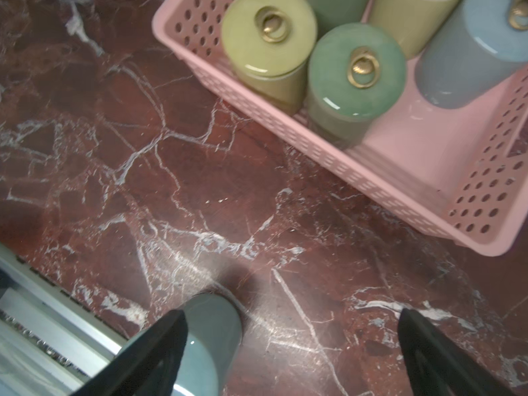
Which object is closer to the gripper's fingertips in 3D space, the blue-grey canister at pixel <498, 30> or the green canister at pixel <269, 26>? green canister
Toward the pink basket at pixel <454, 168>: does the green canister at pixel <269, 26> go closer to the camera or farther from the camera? farther
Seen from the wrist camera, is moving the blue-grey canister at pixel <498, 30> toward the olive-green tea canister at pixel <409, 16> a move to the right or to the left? left
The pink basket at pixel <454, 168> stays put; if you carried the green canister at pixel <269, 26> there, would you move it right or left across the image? right
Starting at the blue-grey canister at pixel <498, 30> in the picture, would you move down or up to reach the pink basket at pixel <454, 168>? down
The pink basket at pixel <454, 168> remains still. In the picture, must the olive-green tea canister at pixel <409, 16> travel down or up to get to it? down
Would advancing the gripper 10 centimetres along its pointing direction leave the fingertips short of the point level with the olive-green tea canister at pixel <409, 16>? yes
